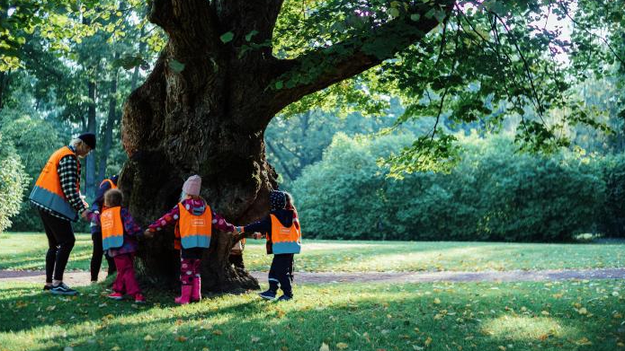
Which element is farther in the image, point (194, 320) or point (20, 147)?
point (20, 147)

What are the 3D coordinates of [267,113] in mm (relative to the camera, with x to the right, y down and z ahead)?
(-682, -940, 9100)

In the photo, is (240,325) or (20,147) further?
(20,147)

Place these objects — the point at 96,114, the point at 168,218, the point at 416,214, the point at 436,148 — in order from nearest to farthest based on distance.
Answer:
the point at 168,218 < the point at 436,148 < the point at 416,214 < the point at 96,114

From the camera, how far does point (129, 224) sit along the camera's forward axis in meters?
7.97

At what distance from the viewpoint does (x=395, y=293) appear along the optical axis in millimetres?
10155

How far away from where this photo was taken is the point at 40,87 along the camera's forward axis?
3288 centimetres

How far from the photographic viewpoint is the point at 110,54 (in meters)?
30.8

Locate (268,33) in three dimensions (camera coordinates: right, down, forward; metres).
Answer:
(-0.68, -2.18, 9.21)

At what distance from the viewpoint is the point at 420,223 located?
31.3m

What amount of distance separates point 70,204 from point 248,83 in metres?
3.00

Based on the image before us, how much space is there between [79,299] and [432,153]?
25.7 ft

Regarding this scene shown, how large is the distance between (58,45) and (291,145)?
38.6 metres

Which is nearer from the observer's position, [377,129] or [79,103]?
[79,103]

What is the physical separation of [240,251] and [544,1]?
235 inches

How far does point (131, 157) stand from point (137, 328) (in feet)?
10.8

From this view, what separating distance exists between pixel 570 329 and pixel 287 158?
43.3m

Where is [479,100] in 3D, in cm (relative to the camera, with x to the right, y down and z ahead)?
(271, -122, 977)

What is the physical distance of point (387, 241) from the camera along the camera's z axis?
30700 mm

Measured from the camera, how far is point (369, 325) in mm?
6953

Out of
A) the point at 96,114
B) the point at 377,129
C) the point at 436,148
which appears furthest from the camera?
the point at 377,129

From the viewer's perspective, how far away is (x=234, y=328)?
257 inches

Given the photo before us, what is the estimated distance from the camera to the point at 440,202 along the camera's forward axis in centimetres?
3049
